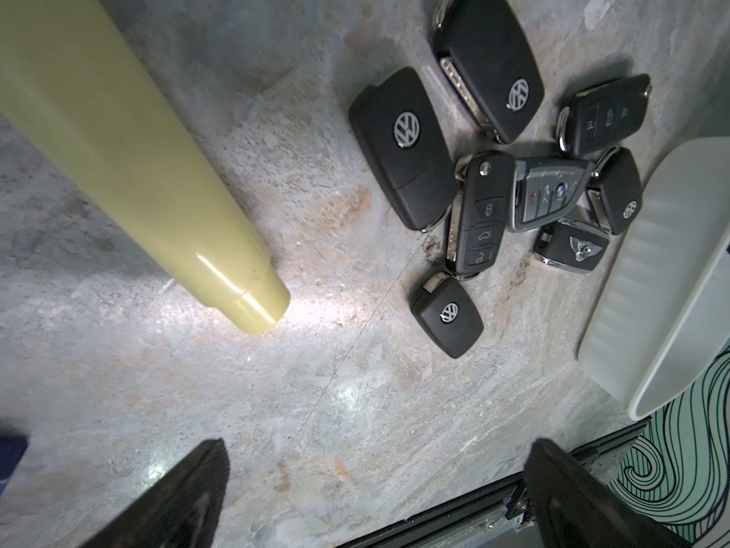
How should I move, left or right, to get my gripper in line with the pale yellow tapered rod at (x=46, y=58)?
left
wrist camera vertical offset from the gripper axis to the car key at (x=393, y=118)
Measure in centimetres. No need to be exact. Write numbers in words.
nine centimetres up
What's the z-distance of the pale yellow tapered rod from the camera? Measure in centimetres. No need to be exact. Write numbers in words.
seven centimetres
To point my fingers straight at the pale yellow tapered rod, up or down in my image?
up
